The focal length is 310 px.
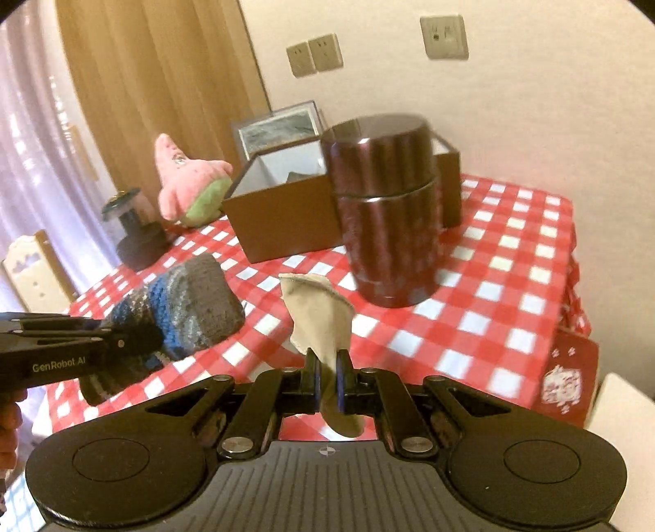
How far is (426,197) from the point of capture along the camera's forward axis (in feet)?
0.88

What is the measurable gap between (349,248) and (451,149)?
0.734 ft

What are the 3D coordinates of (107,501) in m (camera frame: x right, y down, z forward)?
(-0.041, 0.040, 0.034)

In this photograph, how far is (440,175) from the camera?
37.9 cm

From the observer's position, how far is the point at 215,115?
0.70 meters

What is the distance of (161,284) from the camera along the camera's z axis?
0.19m

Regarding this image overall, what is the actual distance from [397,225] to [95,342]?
0.834 ft

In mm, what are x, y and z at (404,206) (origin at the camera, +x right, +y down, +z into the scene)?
(69, -67, 263)

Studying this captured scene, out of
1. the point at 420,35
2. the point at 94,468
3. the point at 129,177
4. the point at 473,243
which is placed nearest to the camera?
the point at 94,468

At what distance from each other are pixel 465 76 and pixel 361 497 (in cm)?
61.6

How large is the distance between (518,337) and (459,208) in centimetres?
21.9

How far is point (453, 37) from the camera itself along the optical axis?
0.38 meters

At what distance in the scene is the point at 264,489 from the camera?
48mm

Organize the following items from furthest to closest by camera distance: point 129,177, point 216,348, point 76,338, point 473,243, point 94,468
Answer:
point 129,177, point 473,243, point 216,348, point 76,338, point 94,468

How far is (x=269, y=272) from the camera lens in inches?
17.94

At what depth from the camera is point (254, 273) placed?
465mm

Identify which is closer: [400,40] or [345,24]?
[400,40]

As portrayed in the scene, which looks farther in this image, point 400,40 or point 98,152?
point 98,152

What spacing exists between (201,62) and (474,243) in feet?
2.54

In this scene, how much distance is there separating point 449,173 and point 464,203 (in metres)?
0.12

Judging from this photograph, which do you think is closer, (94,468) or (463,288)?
(94,468)

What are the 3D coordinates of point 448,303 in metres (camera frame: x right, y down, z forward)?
(0.137, 0.023, 0.328)

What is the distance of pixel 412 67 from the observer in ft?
1.58
